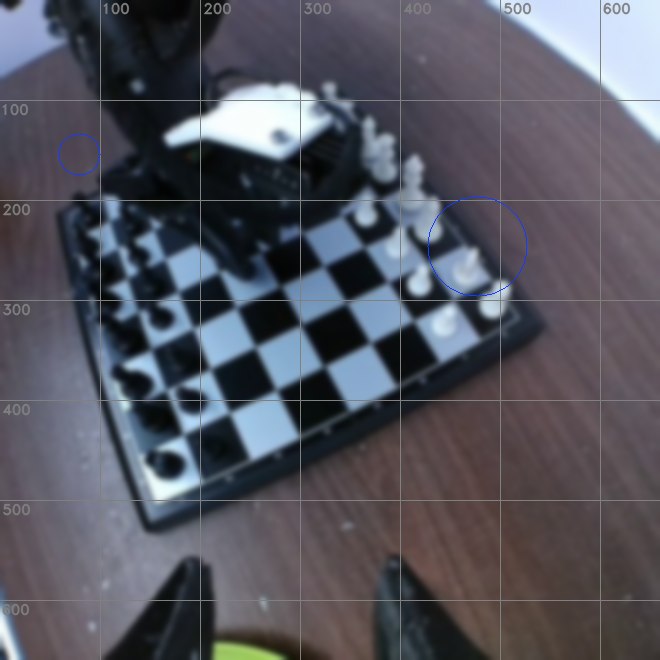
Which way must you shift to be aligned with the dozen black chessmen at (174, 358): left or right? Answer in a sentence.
To line up with the dozen black chessmen at (174, 358), the gripper must shift left.
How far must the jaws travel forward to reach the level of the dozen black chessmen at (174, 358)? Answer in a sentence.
Moving straight along its axis, the tool tip reaches the level of the dozen black chessmen at (174, 358) after 18.8 centimeters.
